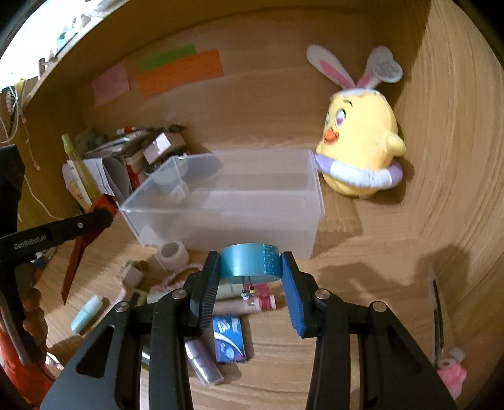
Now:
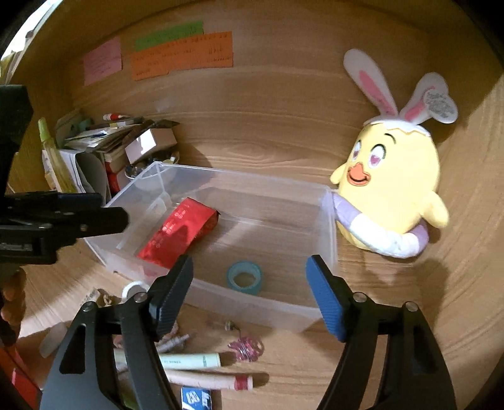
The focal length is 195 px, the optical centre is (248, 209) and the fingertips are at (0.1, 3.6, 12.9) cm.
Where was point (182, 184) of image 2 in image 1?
[196, 173]
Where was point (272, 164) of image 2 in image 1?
[265, 149]
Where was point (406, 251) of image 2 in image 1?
[380, 180]
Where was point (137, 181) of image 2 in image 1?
[154, 177]
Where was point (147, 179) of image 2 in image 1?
[164, 173]
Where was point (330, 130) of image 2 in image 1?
[307, 112]
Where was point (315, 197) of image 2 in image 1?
[300, 161]
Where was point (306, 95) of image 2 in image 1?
[283, 88]
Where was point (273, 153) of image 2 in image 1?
[265, 139]
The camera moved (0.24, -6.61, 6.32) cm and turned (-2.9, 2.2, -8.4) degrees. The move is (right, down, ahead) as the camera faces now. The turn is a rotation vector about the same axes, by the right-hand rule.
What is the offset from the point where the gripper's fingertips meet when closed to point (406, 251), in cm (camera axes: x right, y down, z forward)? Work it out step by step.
Same point in image 1: (380, 180)
Lens distortion: too large to triangulate
Depth: about 15.0 cm
Right of the camera: about 16.6 cm
Down from the camera: about 4.4 cm
From the fingertips = (right, down, depth) - fingertips = (16.6, 4.4, 15.0) - (0.1, 3.6, 12.9) = (16.5, 0.8, 2.1) cm
Would the fingertips close on that exact spot? no
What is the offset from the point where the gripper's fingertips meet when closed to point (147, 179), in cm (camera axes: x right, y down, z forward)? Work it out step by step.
Same point in image 1: (164, 173)
Lens distortion: too large to triangulate
Depth: about 25.9 cm
Right of the camera: about -15.0 cm
Down from the camera: about -4.5 cm
From the fingertips = (right, down, depth) - fingertips = (-15.0, -4.5, 25.9) - (0.1, 3.6, 12.9) = (-15.1, -8.1, 13.0) cm
Would the fingertips close on that exact spot? no
